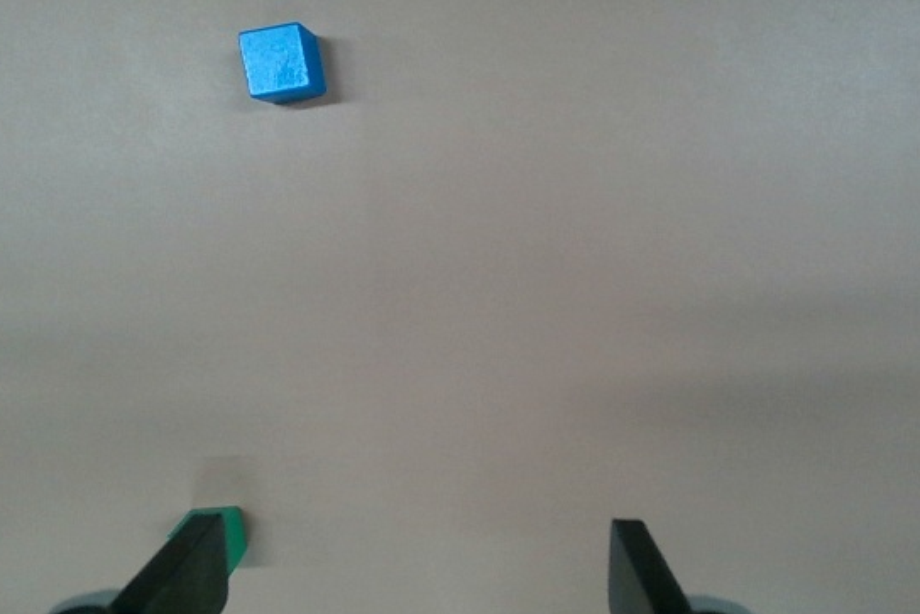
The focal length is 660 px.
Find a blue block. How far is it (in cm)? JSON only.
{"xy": [281, 56], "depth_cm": 49.6}
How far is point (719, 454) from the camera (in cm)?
60.0
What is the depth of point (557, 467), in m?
0.61
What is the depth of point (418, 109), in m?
0.55
